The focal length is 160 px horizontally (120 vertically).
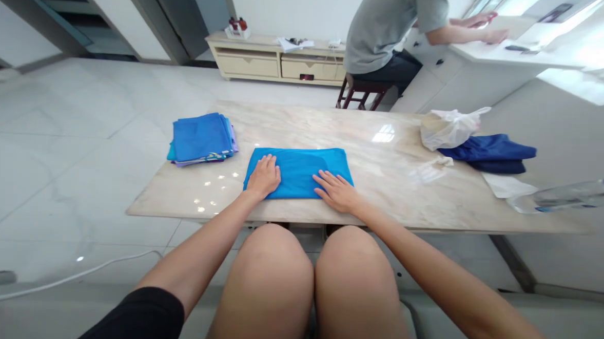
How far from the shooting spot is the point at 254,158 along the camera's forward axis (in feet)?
1.81

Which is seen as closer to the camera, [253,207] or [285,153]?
[253,207]

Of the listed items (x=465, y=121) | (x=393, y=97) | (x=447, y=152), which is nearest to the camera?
(x=465, y=121)

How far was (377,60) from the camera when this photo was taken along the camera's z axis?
851 mm

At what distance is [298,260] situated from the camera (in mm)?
225

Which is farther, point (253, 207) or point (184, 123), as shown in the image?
point (184, 123)

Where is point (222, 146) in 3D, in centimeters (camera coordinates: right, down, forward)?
(-25.5, -9.8, 51.8)

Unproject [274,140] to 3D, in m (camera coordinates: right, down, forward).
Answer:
(-0.108, -0.149, 0.624)

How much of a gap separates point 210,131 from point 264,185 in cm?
31.3

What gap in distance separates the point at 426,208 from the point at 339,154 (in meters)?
0.34

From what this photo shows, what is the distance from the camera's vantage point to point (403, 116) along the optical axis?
2.457 ft

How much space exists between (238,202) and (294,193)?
157mm

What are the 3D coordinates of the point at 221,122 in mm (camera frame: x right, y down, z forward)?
(-281, -216, 556)

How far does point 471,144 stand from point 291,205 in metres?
0.74

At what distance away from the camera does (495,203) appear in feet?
1.67

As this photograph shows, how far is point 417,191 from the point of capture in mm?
500

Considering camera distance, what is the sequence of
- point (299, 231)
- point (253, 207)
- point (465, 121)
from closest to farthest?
point (253, 207), point (465, 121), point (299, 231)

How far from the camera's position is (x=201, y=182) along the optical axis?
0.50 metres

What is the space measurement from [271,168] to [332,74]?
176.6cm

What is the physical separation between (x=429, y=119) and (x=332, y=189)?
554 mm

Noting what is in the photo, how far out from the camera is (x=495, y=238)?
34.14 inches

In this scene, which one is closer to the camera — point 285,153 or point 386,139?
point 285,153

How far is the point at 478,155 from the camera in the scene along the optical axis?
1.828 feet
